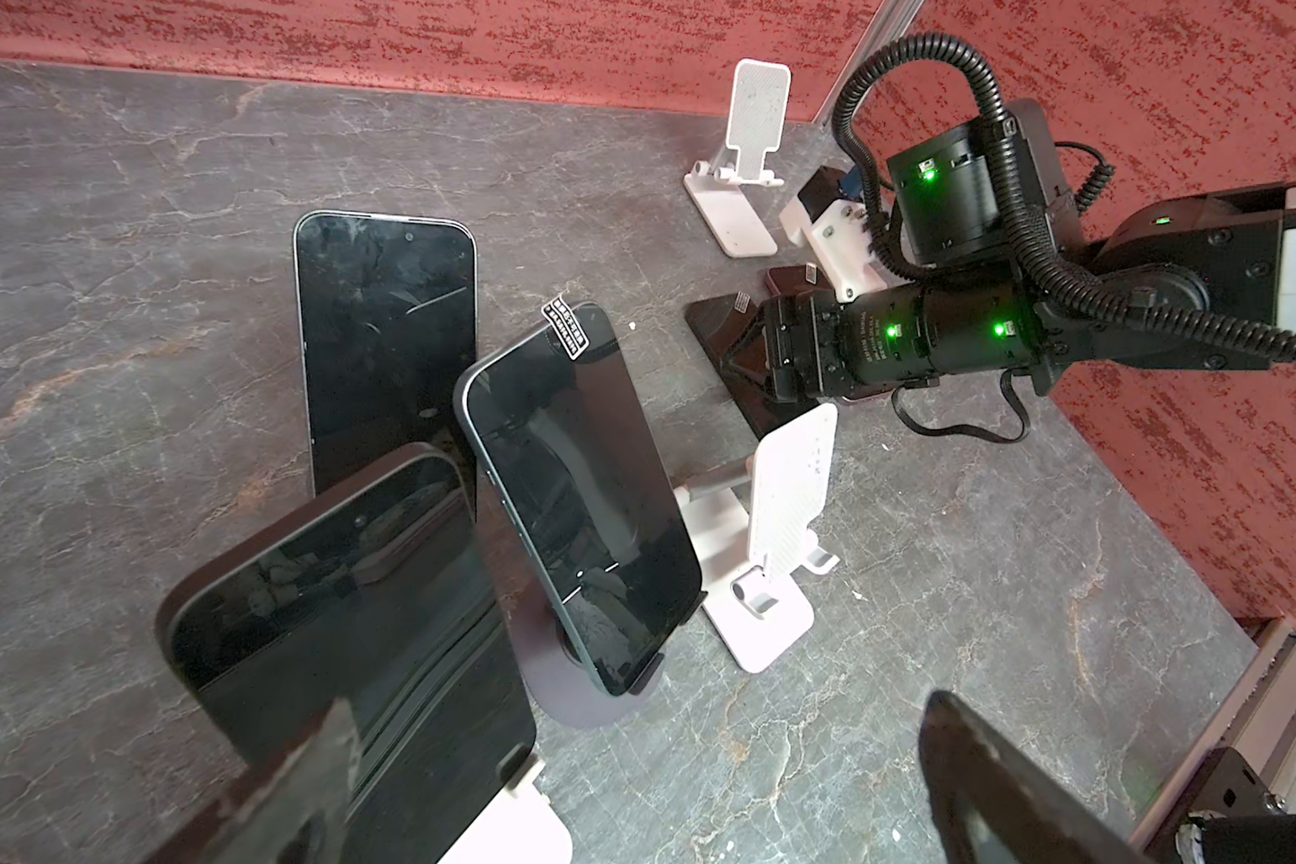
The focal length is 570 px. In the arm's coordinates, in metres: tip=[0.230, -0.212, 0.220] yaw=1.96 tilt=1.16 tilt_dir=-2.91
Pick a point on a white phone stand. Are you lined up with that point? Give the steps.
White phone stand: at (512, 855)
Spot straight below the gripper: (477, 826)
Offset right in the picture ≈ 0.016 m
Offset up in the picture ≈ -0.010 m
Picture right, in the arm's axes = (cos(yaw), sin(yaw)) = (cos(1.96), sin(1.96)) = (-0.379, 0.925)
Picture up, in the arm's axes = (-sin(yaw), cos(yaw)) = (-0.925, -0.379)
Move = offset right × picture right + offset up × picture up = 0.016 × (-0.379, 0.925) + (-0.010) × (-0.925, -0.379) = (0.003, 0.019) m
Goal = tip + move = (0.230, -0.212) + (0.003, 0.019) = (0.233, -0.193) m
Distance to move = √(0.003² + 0.019²) = 0.019 m
Lined up (within 0.02 m)? 0.019 < 0.02, so yes
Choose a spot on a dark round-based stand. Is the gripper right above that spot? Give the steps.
Dark round-based stand: at (579, 712)
Spot straight below the gripper: (477, 826)
Offset right in the picture ≈ 0.045 m
Offset up in the picture ≈ 0.045 m
Picture right, in the arm's axes = (cos(yaw), sin(yaw)) = (cos(1.96), sin(1.96)) = (-0.379, 0.925)
Picture up, in the arm's axes = (-sin(yaw), cos(yaw)) = (-0.925, -0.379)
Move = offset right × picture right + offset up × picture up = 0.045 × (-0.379, 0.925) + 0.045 × (-0.925, -0.379) = (-0.059, 0.025) m
Goal = tip + move = (0.230, -0.212) + (-0.059, 0.025) = (0.171, -0.187) m
Distance to move = √((-0.059)² + 0.025²) = 0.064 m
Lined up (within 0.02 m)? 0.064 ≥ 0.02, so no
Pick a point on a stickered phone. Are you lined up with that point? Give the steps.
Stickered phone: at (579, 506)
Spot straight below the gripper: (477, 826)
Offset right in the picture ≈ 0.010 m
Offset up in the picture ≈ 0.089 m
Picture right, in the arm's axes = (cos(yaw), sin(yaw)) = (cos(1.96), sin(1.96)) = (-0.379, 0.925)
Picture up, in the arm's axes = (-sin(yaw), cos(yaw)) = (-0.925, -0.379)
Move = offset right × picture right + offset up × picture up = 0.010 × (-0.379, 0.925) + 0.089 × (-0.925, -0.379) = (-0.086, -0.024) m
Goal = tip + move = (0.230, -0.212) + (-0.086, -0.024) = (0.144, -0.236) m
Distance to move = √((-0.086)² + (-0.024)²) = 0.089 m
Lined up (within 0.02 m)? 0.089 ≥ 0.02, so no
